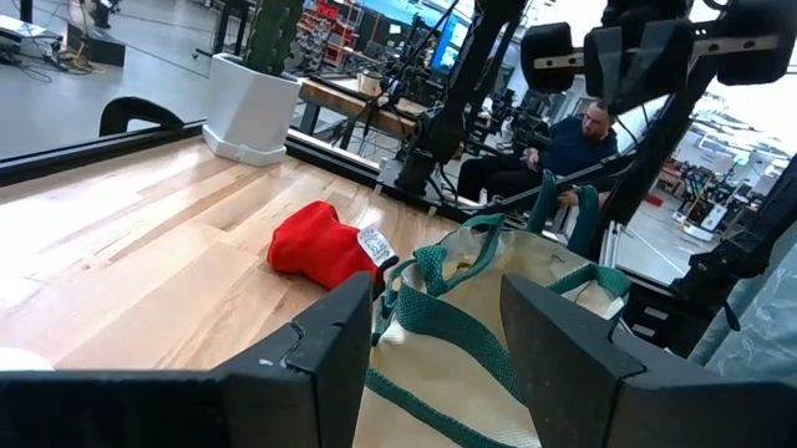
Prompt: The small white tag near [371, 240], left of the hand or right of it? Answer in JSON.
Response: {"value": "left"}

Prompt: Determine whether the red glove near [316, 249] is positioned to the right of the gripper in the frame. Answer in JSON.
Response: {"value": false}

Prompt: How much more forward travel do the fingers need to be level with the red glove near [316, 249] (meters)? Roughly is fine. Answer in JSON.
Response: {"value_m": 0.27}

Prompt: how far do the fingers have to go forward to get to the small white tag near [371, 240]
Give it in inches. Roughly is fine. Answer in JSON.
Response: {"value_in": 10}

